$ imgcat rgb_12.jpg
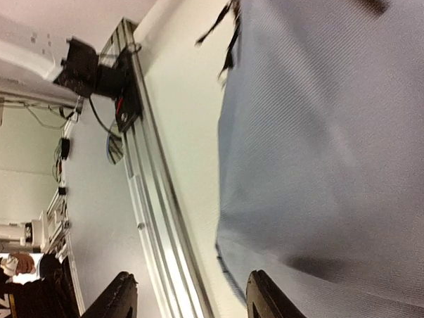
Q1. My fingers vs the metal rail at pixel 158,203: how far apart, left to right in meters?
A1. Best guess: 0.053 meters left.

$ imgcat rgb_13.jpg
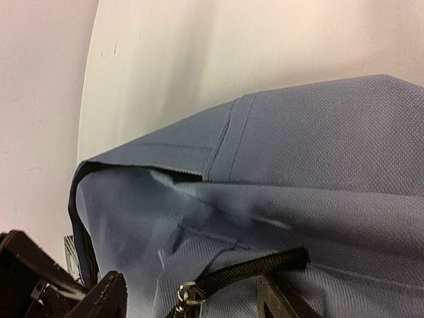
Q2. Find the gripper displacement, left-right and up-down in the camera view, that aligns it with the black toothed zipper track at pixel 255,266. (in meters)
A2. Roughly 0.022 meters right and 0.011 meters up.

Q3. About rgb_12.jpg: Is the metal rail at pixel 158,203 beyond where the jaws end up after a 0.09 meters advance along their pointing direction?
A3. yes

